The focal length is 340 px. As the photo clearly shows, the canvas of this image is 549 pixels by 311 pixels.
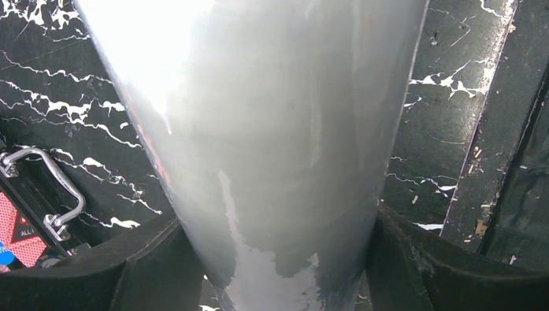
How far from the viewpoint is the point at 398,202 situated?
0.281 meters

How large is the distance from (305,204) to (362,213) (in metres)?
0.025

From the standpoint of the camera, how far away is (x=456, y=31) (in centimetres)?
25.1

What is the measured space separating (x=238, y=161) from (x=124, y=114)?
341 mm

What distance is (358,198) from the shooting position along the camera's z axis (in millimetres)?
81

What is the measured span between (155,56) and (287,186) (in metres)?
0.033

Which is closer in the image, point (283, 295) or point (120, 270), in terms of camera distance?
point (120, 270)

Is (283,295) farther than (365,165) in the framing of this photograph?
Yes

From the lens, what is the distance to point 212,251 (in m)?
0.094

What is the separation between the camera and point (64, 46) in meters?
0.384

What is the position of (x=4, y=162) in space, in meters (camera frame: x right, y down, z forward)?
(-0.298, 0.008, 0.388)

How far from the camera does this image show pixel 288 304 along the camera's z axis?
0.101 m

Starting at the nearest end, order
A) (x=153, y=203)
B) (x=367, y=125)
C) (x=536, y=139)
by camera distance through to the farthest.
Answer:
(x=367, y=125)
(x=536, y=139)
(x=153, y=203)

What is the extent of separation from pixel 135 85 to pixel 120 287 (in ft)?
0.132

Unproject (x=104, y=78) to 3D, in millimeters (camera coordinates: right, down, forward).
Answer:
(-181, -82, 371)

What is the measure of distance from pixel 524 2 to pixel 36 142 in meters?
0.506

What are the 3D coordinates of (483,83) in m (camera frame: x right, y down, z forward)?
(0.157, -0.054, 0.249)

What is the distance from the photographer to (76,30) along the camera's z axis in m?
0.375

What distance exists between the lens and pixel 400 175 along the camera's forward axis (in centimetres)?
27.7

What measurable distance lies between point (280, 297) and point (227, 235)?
2.9 centimetres

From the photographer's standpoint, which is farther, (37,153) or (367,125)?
(37,153)

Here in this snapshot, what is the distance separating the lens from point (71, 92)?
0.388 metres

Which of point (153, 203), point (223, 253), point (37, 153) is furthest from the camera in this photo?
point (37, 153)
